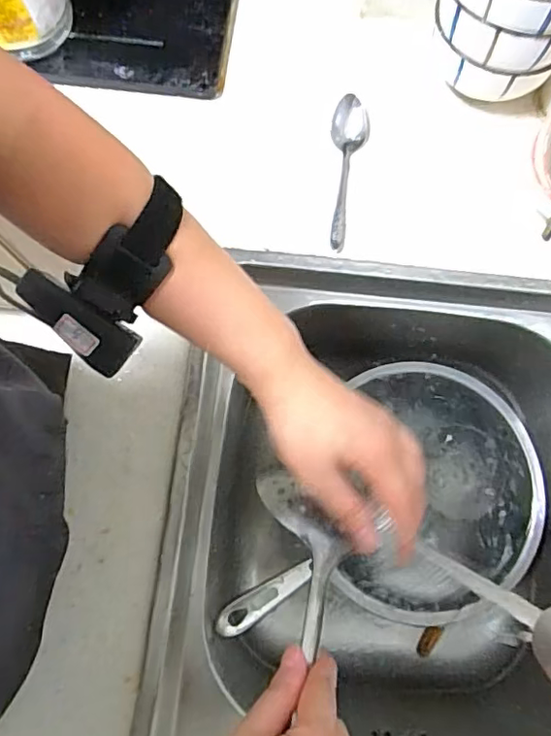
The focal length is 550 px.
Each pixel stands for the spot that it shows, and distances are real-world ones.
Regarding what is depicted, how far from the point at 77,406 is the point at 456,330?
0.354m

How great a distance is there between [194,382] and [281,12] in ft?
1.665

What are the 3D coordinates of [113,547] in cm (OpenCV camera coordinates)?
(-12.4, 13.7, 44.8)

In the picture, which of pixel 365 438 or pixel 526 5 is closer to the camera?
pixel 365 438

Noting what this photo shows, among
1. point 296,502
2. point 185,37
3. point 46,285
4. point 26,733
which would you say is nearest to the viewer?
point 46,285

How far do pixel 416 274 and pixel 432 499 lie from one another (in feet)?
0.736

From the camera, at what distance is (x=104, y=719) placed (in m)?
0.422

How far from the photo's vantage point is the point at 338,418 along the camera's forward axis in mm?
323

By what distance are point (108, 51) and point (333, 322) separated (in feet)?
1.180

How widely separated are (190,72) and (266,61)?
0.601 ft

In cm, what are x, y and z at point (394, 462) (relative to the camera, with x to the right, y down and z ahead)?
(7.1, 5.6, 33.2)

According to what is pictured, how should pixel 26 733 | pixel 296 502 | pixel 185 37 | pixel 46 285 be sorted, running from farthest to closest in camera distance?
pixel 185 37, pixel 26 733, pixel 296 502, pixel 46 285

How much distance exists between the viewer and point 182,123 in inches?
28.41

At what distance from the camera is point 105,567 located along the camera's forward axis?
44.4 cm

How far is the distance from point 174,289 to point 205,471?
23.4 centimetres

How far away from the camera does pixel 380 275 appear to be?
489mm

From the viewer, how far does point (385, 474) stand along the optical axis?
32.7cm

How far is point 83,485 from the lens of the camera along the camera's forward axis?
1.501 ft

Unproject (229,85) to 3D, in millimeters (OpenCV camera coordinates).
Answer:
(-59, -363, 689)

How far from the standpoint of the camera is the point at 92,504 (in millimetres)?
455

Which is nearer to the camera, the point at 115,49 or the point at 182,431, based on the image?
the point at 182,431

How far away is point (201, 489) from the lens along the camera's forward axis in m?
0.485

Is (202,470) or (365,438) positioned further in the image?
(202,470)
